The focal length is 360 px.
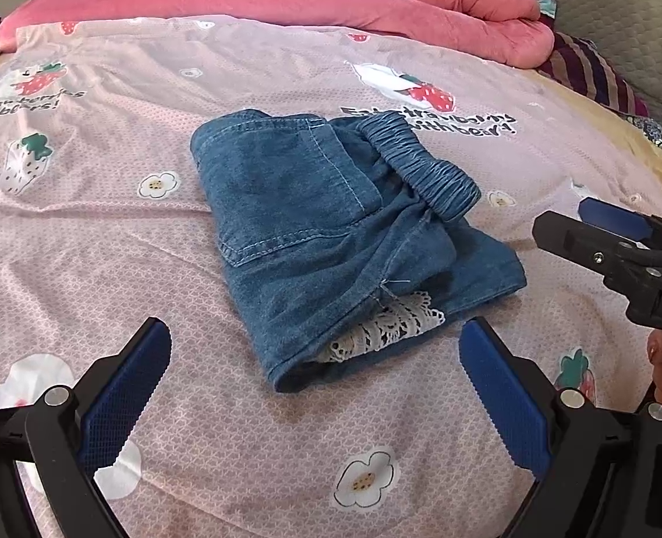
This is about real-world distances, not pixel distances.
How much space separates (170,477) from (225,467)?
0.026m

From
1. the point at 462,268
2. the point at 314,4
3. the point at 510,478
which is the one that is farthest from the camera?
the point at 314,4

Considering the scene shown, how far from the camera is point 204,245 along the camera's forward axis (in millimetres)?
218

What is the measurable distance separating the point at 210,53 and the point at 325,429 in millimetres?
516

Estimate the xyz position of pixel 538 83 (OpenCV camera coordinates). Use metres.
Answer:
(0.522, -0.434, 0.686)

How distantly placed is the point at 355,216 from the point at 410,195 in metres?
0.045

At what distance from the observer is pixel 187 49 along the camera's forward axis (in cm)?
44.7

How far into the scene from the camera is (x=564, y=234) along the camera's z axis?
14.0 centimetres

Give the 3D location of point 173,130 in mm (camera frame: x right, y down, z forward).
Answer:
(-152, -131, 301)

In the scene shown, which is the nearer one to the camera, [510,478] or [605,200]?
[510,478]

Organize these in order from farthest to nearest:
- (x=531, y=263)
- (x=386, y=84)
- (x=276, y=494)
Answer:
1. (x=386, y=84)
2. (x=531, y=263)
3. (x=276, y=494)

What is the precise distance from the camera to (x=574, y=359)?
0.660 ft

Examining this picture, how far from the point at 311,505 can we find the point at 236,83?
44.6 cm

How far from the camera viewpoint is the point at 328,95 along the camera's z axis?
1.304ft

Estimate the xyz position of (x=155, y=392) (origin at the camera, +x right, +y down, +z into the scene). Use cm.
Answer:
(-8.3, 6.2, 15.1)

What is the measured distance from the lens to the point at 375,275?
15.8 cm

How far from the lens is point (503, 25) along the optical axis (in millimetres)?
881

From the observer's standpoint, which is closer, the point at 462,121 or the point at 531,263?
the point at 531,263

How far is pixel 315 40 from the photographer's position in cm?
52.2

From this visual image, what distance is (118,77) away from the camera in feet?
1.187

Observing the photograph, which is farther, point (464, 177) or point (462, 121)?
point (462, 121)

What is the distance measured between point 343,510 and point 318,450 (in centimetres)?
3.4

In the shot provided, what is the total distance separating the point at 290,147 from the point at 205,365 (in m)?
0.141
